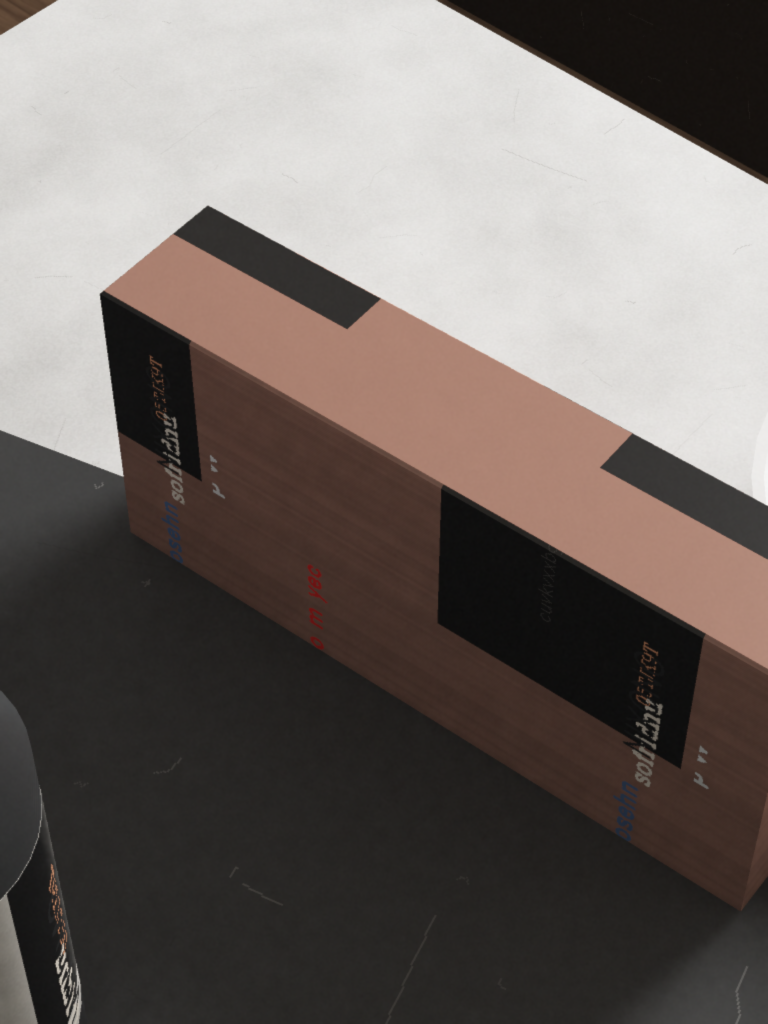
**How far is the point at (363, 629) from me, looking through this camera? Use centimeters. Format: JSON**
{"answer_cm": 54.9}

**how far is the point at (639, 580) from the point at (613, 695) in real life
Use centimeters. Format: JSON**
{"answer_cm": 3.6}

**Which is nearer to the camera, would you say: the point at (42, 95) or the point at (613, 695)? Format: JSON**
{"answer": "point at (613, 695)"}

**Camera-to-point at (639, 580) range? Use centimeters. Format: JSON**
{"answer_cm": 47.3}

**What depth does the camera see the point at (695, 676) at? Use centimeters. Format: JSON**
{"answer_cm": 47.4}

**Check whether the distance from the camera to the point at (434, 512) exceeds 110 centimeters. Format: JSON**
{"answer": false}

